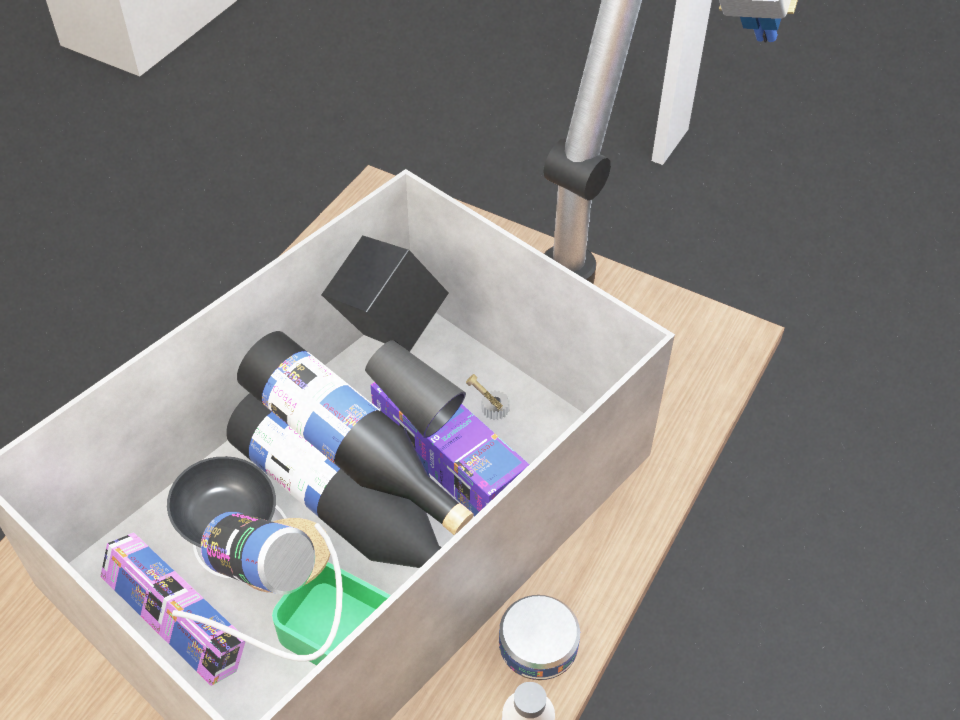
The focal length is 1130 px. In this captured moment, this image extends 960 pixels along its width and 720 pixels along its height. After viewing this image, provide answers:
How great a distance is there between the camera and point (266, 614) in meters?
1.23

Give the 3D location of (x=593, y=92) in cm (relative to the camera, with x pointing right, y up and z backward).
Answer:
(13.4, 31.5, -133.5)

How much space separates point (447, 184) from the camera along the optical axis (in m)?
2.78

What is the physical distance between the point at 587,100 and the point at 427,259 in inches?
11.27

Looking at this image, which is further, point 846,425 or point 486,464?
point 846,425

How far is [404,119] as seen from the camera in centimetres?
294.6

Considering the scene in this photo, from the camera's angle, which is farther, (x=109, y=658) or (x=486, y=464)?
(x=486, y=464)

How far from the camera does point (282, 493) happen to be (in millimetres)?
1332

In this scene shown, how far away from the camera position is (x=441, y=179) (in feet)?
9.17

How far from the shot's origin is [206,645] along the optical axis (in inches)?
45.29

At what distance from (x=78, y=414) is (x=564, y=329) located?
546 mm

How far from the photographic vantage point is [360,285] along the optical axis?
1.28 meters

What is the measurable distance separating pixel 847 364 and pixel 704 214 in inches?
20.81

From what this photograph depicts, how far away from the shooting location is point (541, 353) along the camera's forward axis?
1398 millimetres

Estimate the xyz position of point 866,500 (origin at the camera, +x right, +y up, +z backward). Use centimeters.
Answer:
(74.8, -27.2, -219.3)

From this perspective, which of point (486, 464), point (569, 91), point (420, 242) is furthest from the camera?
point (569, 91)

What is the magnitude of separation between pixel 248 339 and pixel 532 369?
35.9cm
